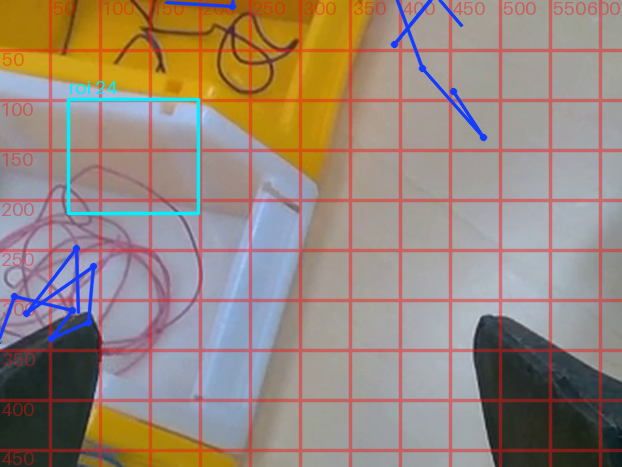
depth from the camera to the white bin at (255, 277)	290 mm
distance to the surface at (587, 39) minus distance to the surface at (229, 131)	87 mm
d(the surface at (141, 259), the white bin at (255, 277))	73 mm
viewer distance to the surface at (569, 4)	386 mm
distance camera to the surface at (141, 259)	336 mm
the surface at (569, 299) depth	314 mm
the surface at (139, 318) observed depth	327 mm
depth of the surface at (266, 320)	290 mm
